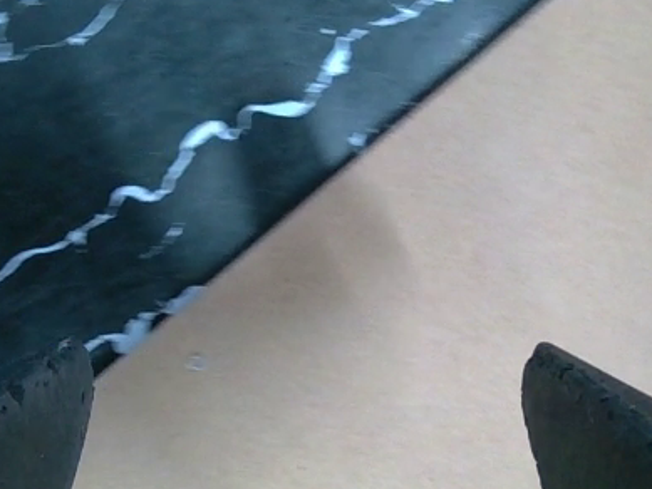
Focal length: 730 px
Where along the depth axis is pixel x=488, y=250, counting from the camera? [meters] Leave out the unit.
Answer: 0.199
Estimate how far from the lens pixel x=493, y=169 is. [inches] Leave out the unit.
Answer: 7.7
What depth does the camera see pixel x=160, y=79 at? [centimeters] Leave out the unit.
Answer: 16.9
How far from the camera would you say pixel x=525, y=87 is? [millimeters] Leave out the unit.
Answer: 193
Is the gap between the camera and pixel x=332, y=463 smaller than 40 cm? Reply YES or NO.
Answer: YES
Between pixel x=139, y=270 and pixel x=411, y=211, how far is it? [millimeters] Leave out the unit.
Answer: 71
